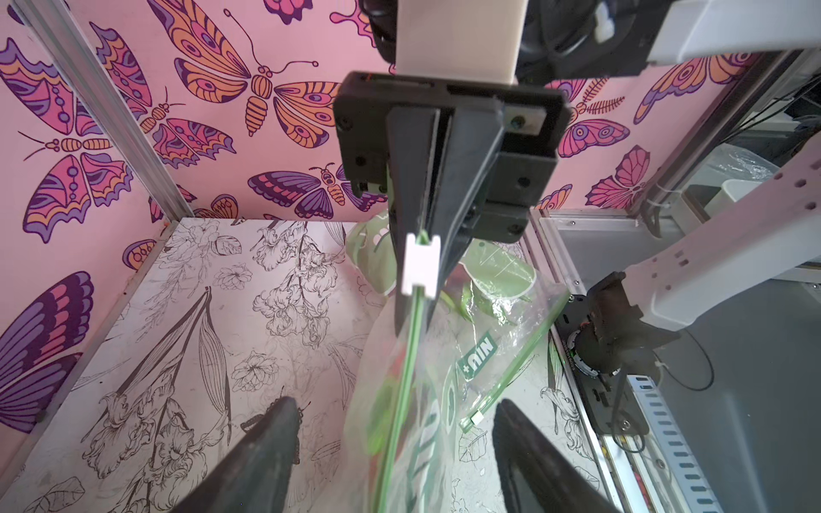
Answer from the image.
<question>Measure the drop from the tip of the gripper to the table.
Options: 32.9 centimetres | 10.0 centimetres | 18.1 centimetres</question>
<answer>32.9 centimetres</answer>
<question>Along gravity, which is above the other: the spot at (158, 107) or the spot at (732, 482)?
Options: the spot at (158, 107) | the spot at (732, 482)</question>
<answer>the spot at (158, 107)</answer>
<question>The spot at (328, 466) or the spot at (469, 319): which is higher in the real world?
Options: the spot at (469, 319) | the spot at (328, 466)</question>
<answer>the spot at (469, 319)</answer>
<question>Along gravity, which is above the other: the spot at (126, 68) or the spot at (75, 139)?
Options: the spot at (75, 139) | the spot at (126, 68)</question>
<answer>the spot at (126, 68)</answer>
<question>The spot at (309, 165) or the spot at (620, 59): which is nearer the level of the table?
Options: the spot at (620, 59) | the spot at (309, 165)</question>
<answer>the spot at (309, 165)</answer>
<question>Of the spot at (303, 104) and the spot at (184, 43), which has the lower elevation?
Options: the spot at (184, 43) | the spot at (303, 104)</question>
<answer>the spot at (303, 104)</answer>
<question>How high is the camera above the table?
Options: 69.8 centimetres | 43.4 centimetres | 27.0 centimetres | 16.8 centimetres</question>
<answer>43.4 centimetres</answer>
